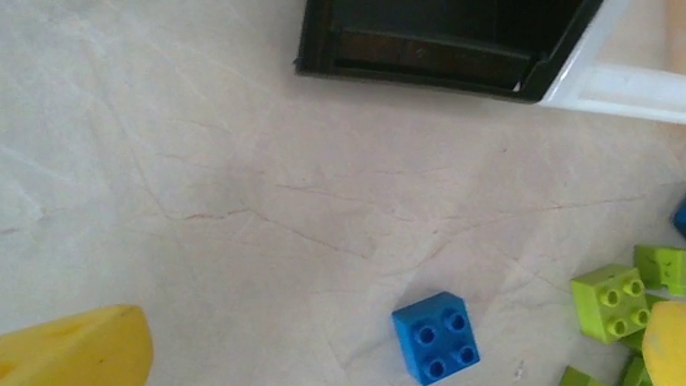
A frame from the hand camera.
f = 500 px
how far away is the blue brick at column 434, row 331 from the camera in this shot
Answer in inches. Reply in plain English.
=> Measured from the camera, the blue brick at column 434, row 331 is 8.8 in away.
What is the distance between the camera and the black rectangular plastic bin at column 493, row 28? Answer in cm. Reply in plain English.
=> Relative to the camera, the black rectangular plastic bin at column 493, row 28 sits at a depth of 27.1 cm.
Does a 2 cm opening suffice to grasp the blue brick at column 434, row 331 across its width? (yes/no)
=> no
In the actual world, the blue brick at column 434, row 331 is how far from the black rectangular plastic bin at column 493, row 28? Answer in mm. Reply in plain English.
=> In the real scene, the blue brick at column 434, row 331 and the black rectangular plastic bin at column 493, row 28 are separated by 159 mm, point to point.
